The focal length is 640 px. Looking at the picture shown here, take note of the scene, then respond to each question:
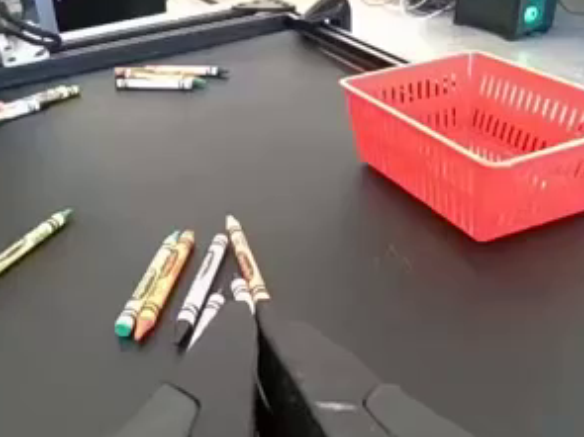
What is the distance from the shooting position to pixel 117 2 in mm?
2346

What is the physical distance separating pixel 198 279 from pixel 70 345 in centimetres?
7.5

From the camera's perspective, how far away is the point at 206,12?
0.77m

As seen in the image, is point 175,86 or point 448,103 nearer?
point 448,103

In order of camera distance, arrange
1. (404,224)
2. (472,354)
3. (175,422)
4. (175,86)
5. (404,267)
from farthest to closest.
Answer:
(175,86) > (404,224) > (404,267) > (472,354) > (175,422)

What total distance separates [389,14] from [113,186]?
3.67m

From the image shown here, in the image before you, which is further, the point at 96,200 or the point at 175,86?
the point at 175,86

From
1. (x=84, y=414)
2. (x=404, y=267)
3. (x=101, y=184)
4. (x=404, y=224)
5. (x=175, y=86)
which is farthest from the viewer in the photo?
(x=175, y=86)

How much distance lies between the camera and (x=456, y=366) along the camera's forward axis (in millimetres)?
288

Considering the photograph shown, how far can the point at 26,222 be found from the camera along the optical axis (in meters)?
0.41

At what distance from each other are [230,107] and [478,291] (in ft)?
0.99

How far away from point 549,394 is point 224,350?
0.733 ft

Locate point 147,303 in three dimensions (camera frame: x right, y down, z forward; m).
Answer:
(-0.073, 0.043, 0.319)

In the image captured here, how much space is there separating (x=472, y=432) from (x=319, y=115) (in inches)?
12.78

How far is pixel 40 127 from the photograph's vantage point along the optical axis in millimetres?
544

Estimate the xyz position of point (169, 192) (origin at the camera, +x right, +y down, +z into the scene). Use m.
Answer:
(-0.084, -0.018, 0.433)

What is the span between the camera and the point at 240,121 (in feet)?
1.75

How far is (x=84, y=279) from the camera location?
34.8cm

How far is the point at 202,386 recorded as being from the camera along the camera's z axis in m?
0.07

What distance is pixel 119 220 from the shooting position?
0.40 m

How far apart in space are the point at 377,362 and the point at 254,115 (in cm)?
29.9

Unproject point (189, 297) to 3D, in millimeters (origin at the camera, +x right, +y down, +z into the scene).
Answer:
(-53, 40, 325)
